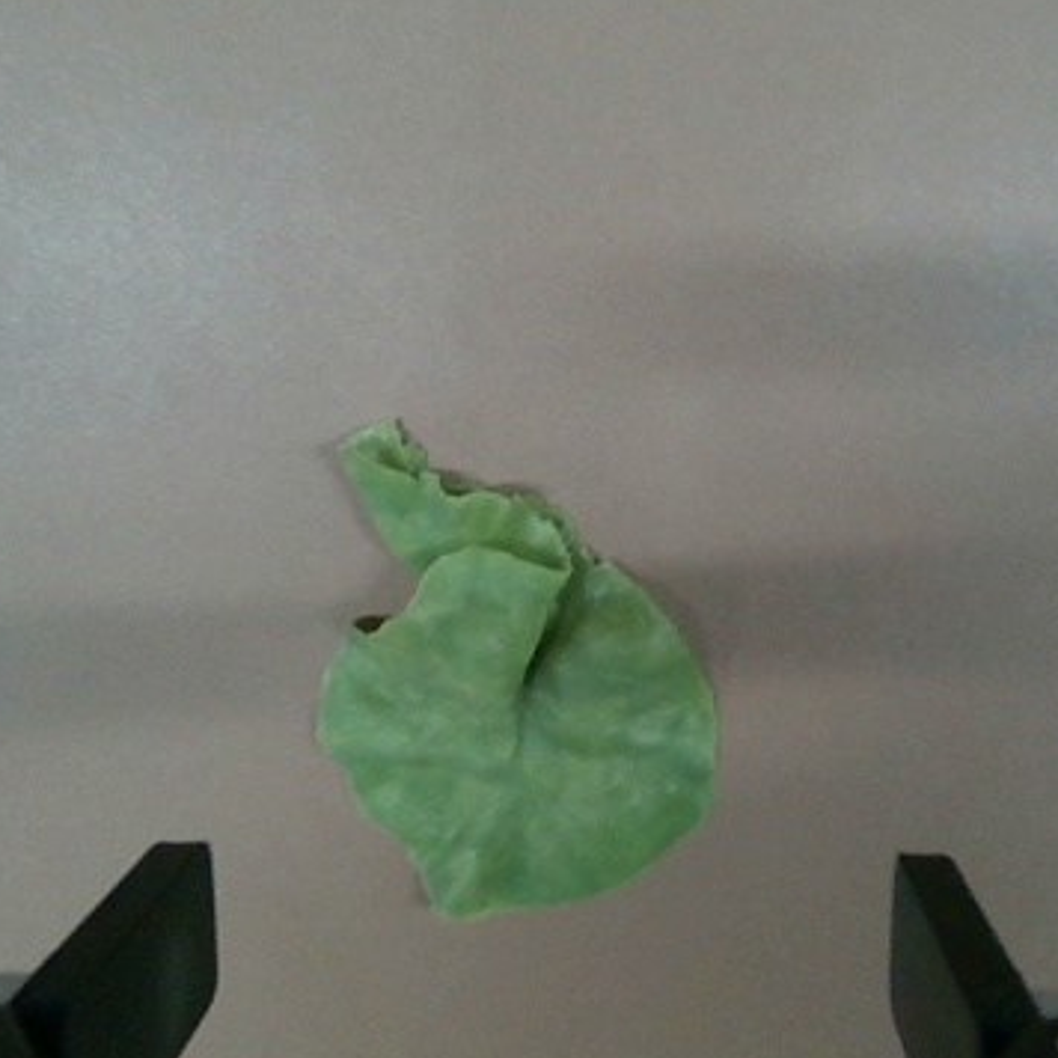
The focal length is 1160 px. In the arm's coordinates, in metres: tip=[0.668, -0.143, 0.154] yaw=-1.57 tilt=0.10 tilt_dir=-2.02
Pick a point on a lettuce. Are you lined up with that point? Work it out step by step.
Lettuce: at (512, 717)
Where the gripper would land: (540, 635)
Offset right in the picture: about -0.008 m
Offset up in the picture: about -0.024 m
Picture right, in the arm's axes = (cos(yaw), sin(yaw)) = (cos(-1.57), sin(-1.57)) = (0.001, -1.000)
Picture up, in the arm's axes = (-sin(yaw), cos(yaw)) = (1.000, 0.001)
Move = offset right * picture right + offset up * picture up = -0.008 * (0.001, -1.000) + (-0.024) * (1.000, 0.001) = (-0.024, 0.008) m
New position = tip + move = (0.668, -0.143) + (-0.024, 0.008) = (0.644, -0.135) m
Distance to move = sqrt((-0.024)^2 + 0.008^2) = 0.025 m
Lined up (within 0.02 m)? 0.025 >= 0.02, so no
